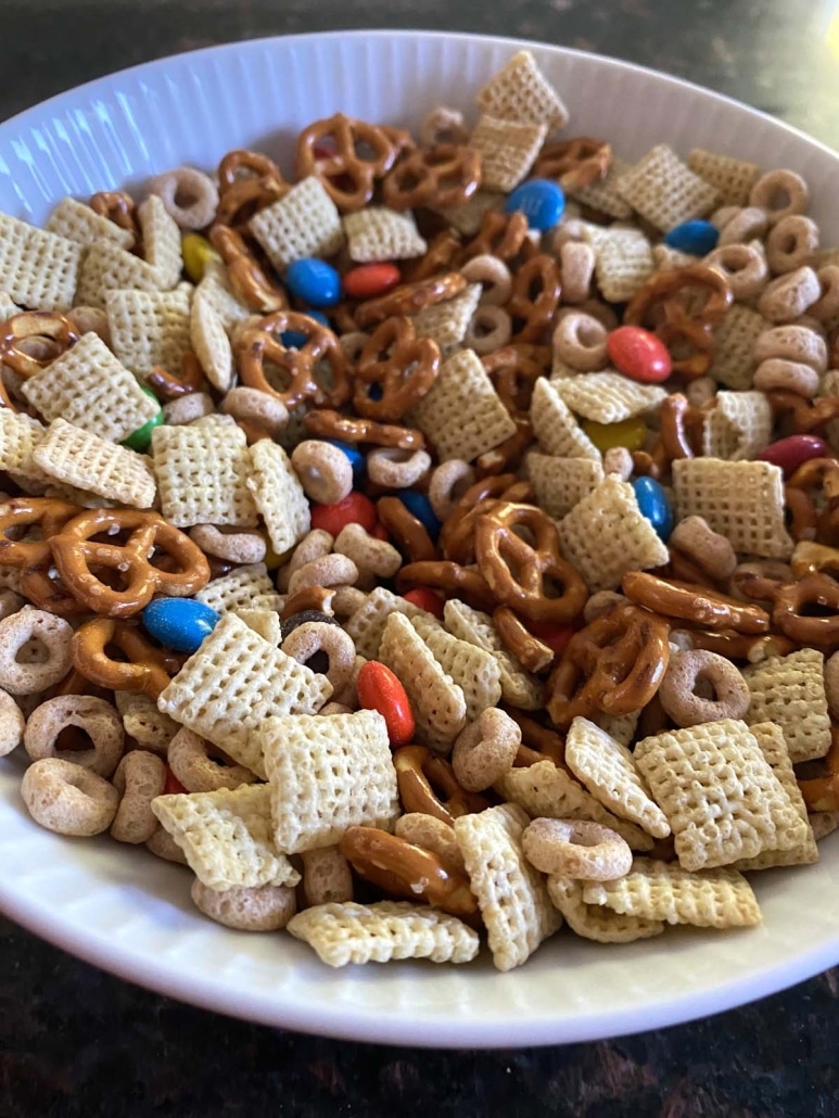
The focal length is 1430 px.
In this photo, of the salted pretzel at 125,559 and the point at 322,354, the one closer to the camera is the salted pretzel at 125,559.
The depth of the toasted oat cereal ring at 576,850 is 187 millimetres.
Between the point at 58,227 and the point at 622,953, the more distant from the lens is the point at 58,227.
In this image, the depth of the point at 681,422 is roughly 246 millimetres.
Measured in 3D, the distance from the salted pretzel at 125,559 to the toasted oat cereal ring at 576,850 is 80 millimetres.
